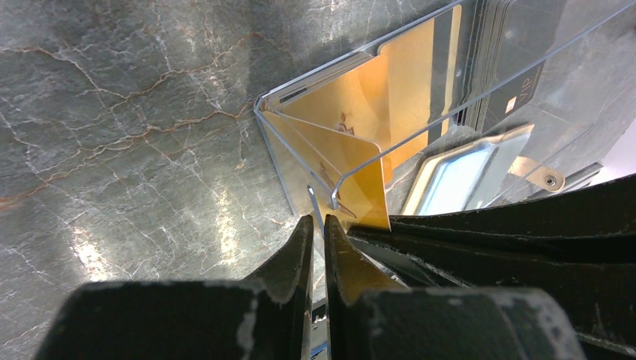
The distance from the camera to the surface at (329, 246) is 10.3 centimetres.
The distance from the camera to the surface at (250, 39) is 12.1 centimetres.
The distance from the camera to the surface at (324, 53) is 14.2 centimetres.
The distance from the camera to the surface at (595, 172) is 64.2 centimetres.
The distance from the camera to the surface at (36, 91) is 9.5 centimetres.
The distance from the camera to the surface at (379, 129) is 17.9 centimetres.
